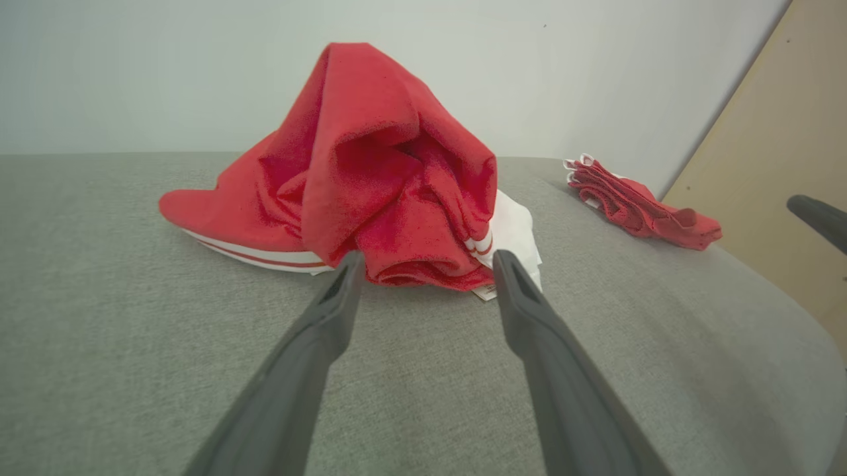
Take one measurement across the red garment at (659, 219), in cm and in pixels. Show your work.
True span ≈ 17.8 cm
Edges: (573, 176), (708, 244)
Span in pixels = √((708 - 573)² + (244 - 176)²) = 151 px
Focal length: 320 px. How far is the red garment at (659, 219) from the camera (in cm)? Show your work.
Distance from the camera = focal length × true span / span in pixels = 320 × 17.8 / 151 = 37.7 cm
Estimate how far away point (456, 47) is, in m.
0.536
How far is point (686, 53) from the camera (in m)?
0.804
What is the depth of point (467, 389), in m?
0.168
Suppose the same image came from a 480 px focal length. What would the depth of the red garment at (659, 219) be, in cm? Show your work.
Distance from the camera = focal length × true span / span in pixels = 480 × 17.8 / 151 = 56.6 cm
